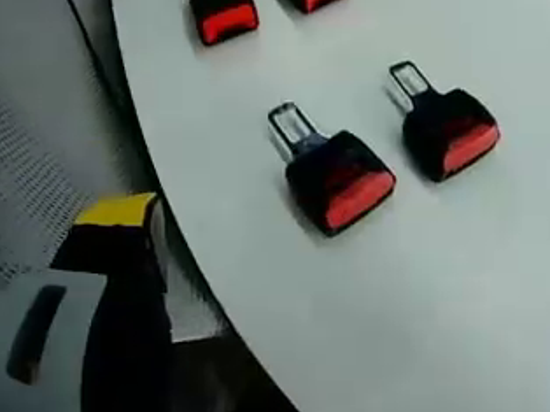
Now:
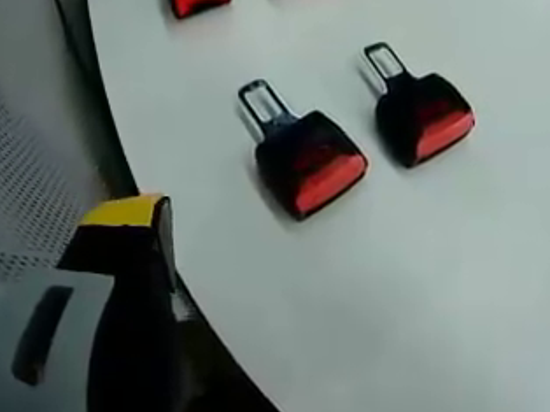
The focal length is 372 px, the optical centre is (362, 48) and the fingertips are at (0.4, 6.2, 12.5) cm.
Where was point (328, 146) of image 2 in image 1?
[356, 164]
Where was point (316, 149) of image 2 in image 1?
[344, 167]
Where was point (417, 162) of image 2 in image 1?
[445, 176]
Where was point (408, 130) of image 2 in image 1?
[435, 145]
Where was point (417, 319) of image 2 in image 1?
[445, 330]
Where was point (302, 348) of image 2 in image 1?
[332, 360]
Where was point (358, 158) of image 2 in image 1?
[386, 175]
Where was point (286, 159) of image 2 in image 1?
[316, 178]
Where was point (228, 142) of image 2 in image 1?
[259, 164]
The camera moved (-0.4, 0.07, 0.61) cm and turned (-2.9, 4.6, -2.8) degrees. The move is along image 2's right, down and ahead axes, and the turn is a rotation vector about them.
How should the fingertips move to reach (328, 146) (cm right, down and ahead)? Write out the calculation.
In image 1: (356, 164)
Lens distortion: small
Without the rotation = (356, 164) rotated by (2.9, -4.6, 2.8) degrees = (321, 143)
Shift in x = 321 − 328 = -7 px, too small to triangulate
Depth by eye ≈ 20.2 cm
Right of the camera = (x − centre x) × depth ÷ focal length = (328 − 362) × 20.2 ÷ 372 = -1.8 cm
Down from the camera = (y − centre y) × depth ÷ focal length = (146 − 48) × 20.2 ÷ 372 = 5.3 cm
Offset = (right, down, depth) − fingertips = (-1.8, 5.3, 20.2) − (0.4, 6.2, 12.5) = (-2.2, -0.9, 7.7) cm
If I closed now, would that point be between the fingertips? no
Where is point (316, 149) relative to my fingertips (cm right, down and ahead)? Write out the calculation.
In image 1: (344, 167)
Lens distortion: small
Without the rotation = (344, 167) rotated by (2.9, -4.6, 2.8) degrees = (309, 146)
Shift in x = 309 − 316 = -7 px, too small to triangulate
Depth by eye ≈ 20.0 cm
Right of the camera ≈ -2.6 cm
Down from the camera ≈ 5.6 cm
Offset = (right, down, depth) − fingertips = (-2.6, 5.6, 20.0) − (0.4, 6.2, 12.5) = (-3.0, -0.6, 7.5) cm
If I closed now, would that point be between the fingertips? no
